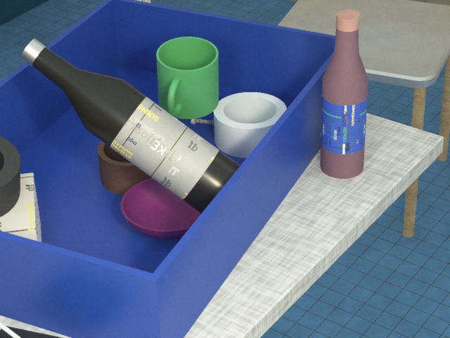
Give me the range from the camera to the bottle located at <138, 129>. I need it in metres.
Answer:
1.3 m.
Between the spot at <252, 294> and the spot at <379, 307>, which is at greater depth?
Answer:
The spot at <379, 307>.
Quick check: how far is the bottle located at <138, 129> from the spot at <370, 98> (metres)?
Answer:
2.2 m.
By what amount is the spot at <370, 98> deeper than the spot at <321, 234> (metres)?
Answer:
2.0 m.
How far into the scene is the bowl located at <157, 210>, counting from the camera (metres)?
Answer:
1.4 m.
Measure how far the spot at <379, 307> and the spot at <105, 214> are from each other. I need it in metres.
Answer:
1.3 m.
Along the viewing direction, how far away is the spot at <105, 214> (metres)?
Answer:
1.4 m.
How far are the spot at <321, 234> and the bowl located at <157, 210> from each other (metres)?
Answer:
0.2 m.
